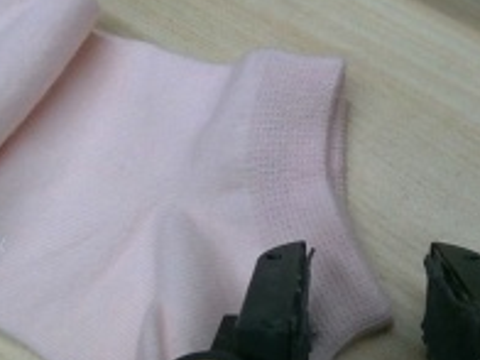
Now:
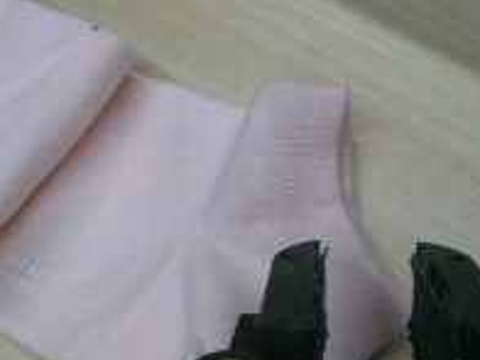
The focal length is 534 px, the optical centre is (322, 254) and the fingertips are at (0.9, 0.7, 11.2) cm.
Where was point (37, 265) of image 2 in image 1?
out of view
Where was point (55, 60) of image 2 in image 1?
[11, 14]
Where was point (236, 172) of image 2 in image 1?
[214, 138]
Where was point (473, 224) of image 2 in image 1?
[464, 182]
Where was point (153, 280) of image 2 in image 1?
[122, 249]
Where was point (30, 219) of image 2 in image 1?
out of view
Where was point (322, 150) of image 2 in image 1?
[310, 121]
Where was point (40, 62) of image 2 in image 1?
out of view
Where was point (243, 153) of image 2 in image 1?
[222, 118]
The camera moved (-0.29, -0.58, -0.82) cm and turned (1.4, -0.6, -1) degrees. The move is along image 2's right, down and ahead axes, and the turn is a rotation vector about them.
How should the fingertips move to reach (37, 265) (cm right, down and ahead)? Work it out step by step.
Match in image 1: out of view, so can't triangulate
Depth ~ 13.7 cm
Right of the camera = (x - centre x) * depth / focal length = (37 - 322) * 13.7 / 534 = -7.3 cm
Down from the camera = (y - centre y) * depth / focal length = (265 - 254) * 13.7 / 534 = 0.3 cm
Offset = (right, down, depth) - fingertips = (-7.3, 0.3, 13.7) - (0.9, 0.7, 11.2) = (-8.2, -0.4, 2.5) cm
If I closed now, would that point be between the fingertips? no
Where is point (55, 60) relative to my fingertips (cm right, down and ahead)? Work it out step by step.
Match in image 1: (11, 14)
Lens distortion: small
Corrected for the turn = (11, 14) rotated by (-1.4, 0.6, 1) degrees = (26, 26)
Disparity in y = 26 - 60 = -34 px
Pixels from centre = 26 - 254 = -228 px
Depth = (focal length * move down - pixels from centre * move ahead) / disparity = (534 * (-0.58) - (-228) * (-0.82)) / (-34) = (-309.72 - 186.96) / (-34) = -496.68 / (-34) = 14.6 cm
Right of the camera = (x - centre x) * depth / focal length = (55 - 322) * 14.6 / 534 = -7.3 cm
Down from the camera = (y - centre y) * depth / focal length = (60 - 254) * 14.6 / 534 = -5.3 cm
Offset = (right, down, depth) - fingertips = (-7.3, -5.3, 14.6) - (0.9, 0.7, 11.2) = (-8.2, -6.0, 3.4) cm
If I closed now, would that point be between the fingertips? no
